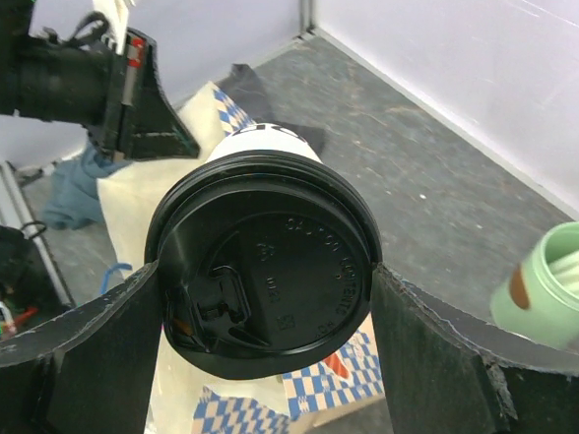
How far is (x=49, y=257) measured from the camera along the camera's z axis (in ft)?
2.225

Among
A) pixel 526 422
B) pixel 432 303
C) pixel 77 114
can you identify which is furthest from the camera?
pixel 77 114

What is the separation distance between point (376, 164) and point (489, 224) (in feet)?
0.678

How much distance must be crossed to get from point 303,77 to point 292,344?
2.669 ft

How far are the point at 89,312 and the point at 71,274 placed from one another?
2.111 feet

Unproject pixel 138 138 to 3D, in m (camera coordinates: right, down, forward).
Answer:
(-0.129, -0.067, 0.357)

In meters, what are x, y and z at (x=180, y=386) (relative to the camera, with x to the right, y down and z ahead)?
(-0.074, 0.116, 0.285)

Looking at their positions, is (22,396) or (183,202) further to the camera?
(183,202)

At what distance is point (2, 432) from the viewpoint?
0.057 metres

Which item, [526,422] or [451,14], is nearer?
[526,422]

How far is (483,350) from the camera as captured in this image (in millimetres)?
74

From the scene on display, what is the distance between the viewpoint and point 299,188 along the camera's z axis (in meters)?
0.138

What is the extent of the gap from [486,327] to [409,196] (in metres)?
0.646

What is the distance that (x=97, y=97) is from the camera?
0.312m

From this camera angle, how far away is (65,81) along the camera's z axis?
0.295 meters

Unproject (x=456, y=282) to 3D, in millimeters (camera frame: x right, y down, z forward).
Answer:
(242, 96, 625)

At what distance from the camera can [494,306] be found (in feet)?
1.934

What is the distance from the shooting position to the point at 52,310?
0.616 metres

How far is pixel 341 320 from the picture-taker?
15.5 centimetres

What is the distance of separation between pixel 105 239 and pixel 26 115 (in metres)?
0.425

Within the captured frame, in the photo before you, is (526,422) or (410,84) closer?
(526,422)

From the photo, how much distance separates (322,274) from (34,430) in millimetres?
99

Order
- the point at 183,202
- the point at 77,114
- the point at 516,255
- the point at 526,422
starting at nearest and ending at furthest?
the point at 526,422, the point at 183,202, the point at 77,114, the point at 516,255
